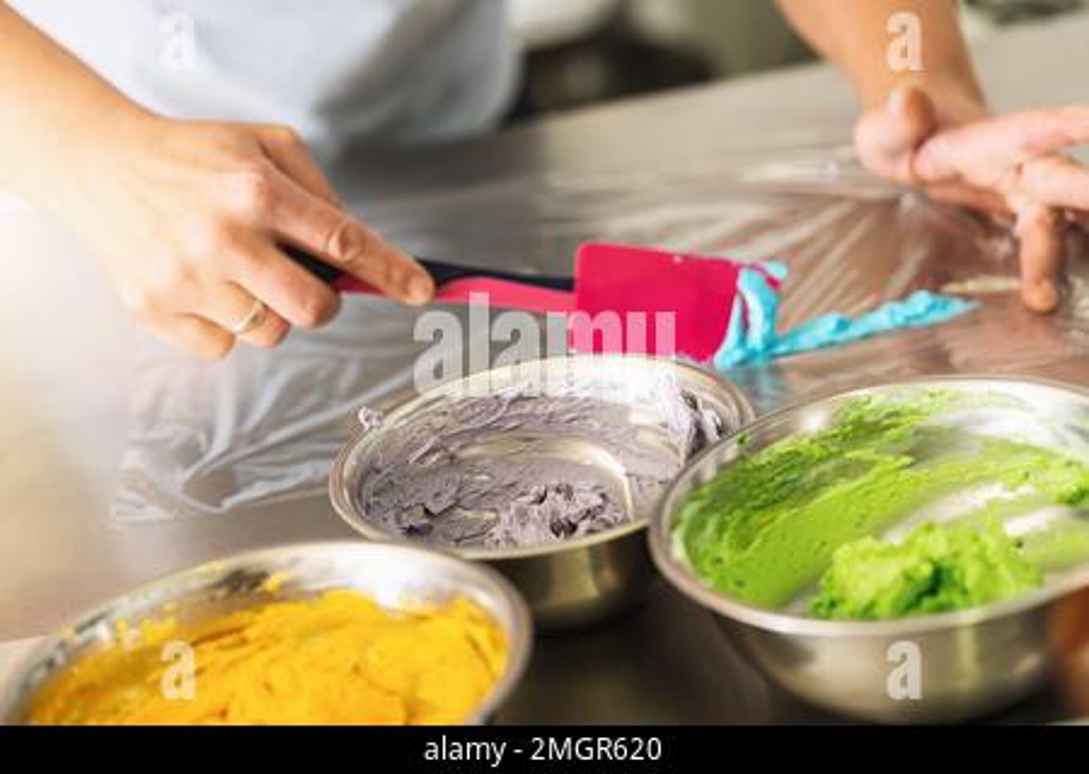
Depth reading at the stainless steel bowl at (557, 564)?

0.870 m

i need the depth for the surface at (160, 610)

0.876 m

am i right that the surface at (630, 422) is further from camera than the surface at (945, 579)
(yes/no)

yes

